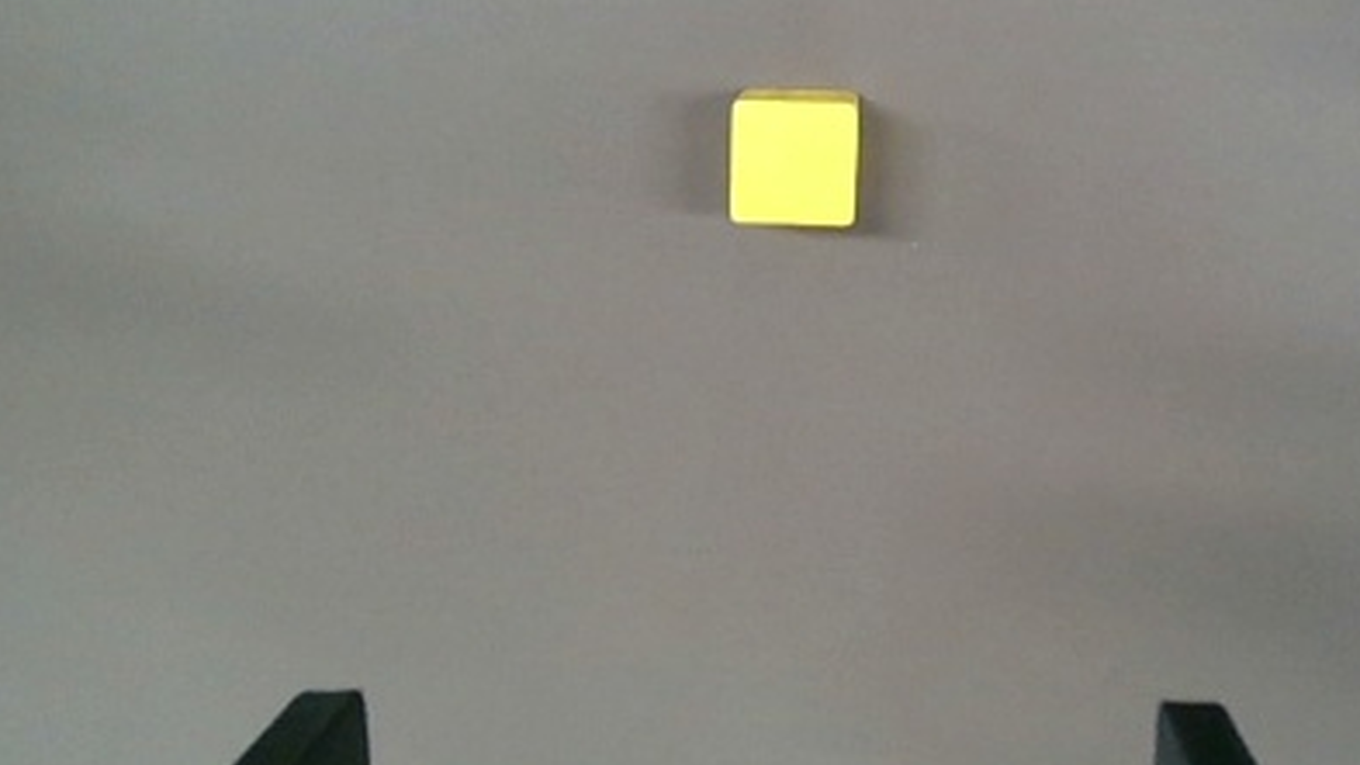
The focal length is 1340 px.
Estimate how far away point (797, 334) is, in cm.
60.0
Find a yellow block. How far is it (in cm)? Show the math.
Location: (790, 160)
Edges: (728, 160), (863, 160)
Size in pixels = 863 - 728 = 135 px
True size ≈ 5.3 cm
Depth = focal length · true size / size in pixels = 1340 · 5.3 / 135 = 52.6 cm
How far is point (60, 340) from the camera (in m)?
0.610
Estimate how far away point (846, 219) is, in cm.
53.5
